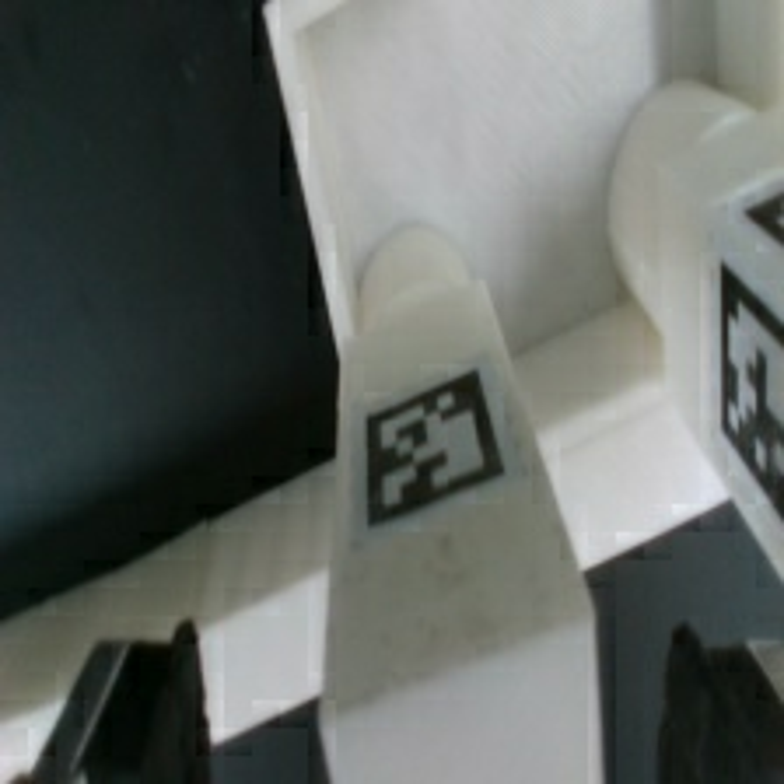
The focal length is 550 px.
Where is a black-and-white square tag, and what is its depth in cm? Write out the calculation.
Location: (439, 442)
Edges: (370, 472), (492, 420)
Size in the image = √((492 − 370)² + (472 − 420)²) = 133 px
Physical size ≈ 2.0 cm
Distance from the camera = focal length × physical size / size in the image = 550 × 2.0 / 133 = 8.3 cm
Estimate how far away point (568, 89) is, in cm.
14.0
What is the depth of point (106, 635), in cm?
13.5
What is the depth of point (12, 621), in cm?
16.3
